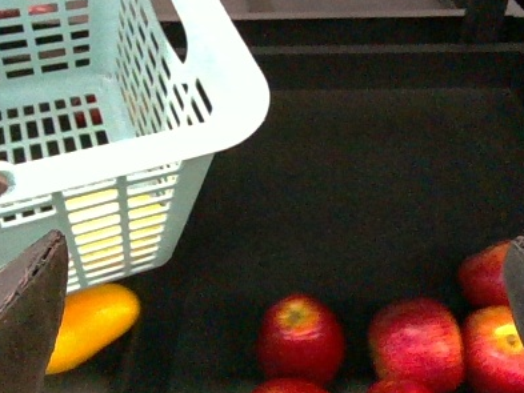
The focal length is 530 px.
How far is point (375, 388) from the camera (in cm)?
39.5
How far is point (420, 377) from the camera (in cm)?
40.6
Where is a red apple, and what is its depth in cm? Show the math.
Location: (414, 341)
Edges: (370, 346), (463, 346)
Span in the image = 463 − 370 = 93 px
Actual span ≈ 7.3 cm
Depth = focal length × actual span ÷ span in the image = 530 × 7.3 ÷ 93 = 41.6 cm
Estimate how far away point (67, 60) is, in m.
0.479
